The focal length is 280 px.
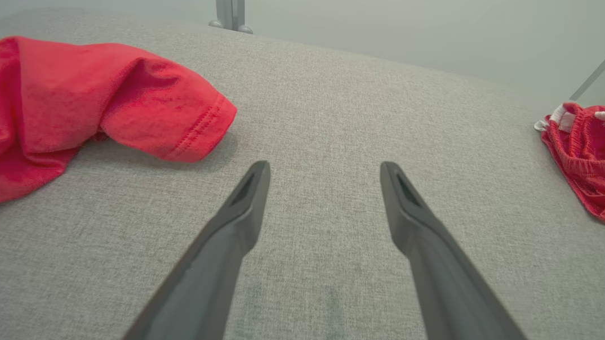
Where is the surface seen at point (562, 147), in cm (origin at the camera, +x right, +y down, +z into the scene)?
(27.0, -2.3, 26.4)

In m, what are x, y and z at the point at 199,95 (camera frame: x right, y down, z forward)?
(-0.066, -0.048, 0.178)

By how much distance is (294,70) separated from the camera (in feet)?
1.028

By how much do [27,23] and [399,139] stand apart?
0.470m

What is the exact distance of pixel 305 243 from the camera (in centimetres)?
18.3

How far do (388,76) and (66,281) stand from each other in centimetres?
35.7

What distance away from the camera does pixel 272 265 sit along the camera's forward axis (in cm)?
17.3

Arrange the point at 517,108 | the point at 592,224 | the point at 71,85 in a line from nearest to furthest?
the point at 71,85 < the point at 592,224 < the point at 517,108

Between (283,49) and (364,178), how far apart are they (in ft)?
0.718

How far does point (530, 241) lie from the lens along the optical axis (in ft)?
0.674

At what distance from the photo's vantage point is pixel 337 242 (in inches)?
7.29

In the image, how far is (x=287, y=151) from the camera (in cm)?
22.6

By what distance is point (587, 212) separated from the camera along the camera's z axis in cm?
23.4

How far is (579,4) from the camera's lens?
53.3 centimetres

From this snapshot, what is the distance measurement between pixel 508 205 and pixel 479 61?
604mm

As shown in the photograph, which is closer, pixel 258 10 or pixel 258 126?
pixel 258 126

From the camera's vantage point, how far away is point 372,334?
16.1 cm

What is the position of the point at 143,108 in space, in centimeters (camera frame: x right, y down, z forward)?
(-9.7, -3.8, 17.1)

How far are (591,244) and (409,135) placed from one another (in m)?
0.177

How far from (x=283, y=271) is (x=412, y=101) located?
23.9 cm

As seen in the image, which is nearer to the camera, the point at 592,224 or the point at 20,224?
the point at 20,224

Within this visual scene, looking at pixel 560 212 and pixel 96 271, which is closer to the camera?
pixel 96 271

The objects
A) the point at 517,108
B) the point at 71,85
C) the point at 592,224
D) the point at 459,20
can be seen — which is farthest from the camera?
the point at 459,20
